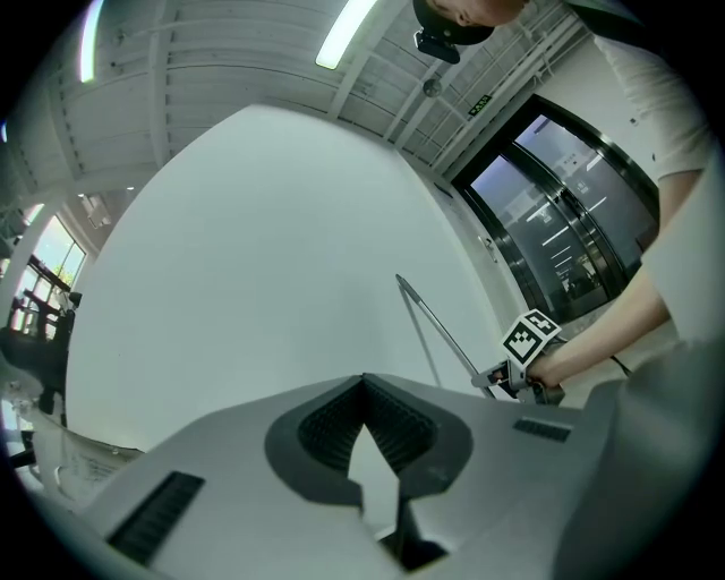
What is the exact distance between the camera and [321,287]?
0.393 metres

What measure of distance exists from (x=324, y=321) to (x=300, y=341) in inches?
2.67

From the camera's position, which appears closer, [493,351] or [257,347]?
[257,347]

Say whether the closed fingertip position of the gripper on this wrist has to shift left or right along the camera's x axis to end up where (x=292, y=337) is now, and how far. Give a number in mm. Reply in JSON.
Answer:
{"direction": "left", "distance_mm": 148}

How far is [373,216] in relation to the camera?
61.7 cm

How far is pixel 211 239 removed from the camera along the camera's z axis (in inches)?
11.92

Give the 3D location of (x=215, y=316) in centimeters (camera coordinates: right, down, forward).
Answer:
(-27.7, 5.2, 26.3)

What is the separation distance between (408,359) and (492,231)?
212.0 centimetres

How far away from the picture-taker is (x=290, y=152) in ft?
1.985

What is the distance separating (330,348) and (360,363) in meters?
0.079

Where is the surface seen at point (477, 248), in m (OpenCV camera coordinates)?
(0.959, -0.339, 1.250)

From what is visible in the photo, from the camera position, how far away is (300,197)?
1.598 ft

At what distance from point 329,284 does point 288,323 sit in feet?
0.431

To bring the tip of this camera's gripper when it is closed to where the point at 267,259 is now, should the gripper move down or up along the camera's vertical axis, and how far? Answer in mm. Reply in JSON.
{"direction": "up", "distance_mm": 119}

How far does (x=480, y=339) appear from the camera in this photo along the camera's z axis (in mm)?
620

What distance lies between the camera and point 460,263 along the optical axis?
81.8cm

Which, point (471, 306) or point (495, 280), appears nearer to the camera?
point (471, 306)

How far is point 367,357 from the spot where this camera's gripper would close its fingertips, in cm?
29.2

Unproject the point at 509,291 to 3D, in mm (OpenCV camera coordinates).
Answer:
(1282, 22, 1225)

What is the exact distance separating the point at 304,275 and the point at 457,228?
1287 mm

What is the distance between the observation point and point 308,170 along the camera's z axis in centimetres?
58.6

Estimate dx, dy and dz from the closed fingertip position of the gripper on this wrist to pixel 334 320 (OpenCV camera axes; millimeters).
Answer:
(-71, 17, 270)

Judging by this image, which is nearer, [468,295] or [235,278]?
[235,278]

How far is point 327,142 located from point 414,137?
153.9cm

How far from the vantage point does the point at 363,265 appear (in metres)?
0.480

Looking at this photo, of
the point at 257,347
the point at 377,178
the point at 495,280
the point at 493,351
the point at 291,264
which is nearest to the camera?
the point at 257,347

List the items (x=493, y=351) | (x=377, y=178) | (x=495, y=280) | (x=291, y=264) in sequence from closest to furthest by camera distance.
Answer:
(x=291, y=264) → (x=493, y=351) → (x=377, y=178) → (x=495, y=280)
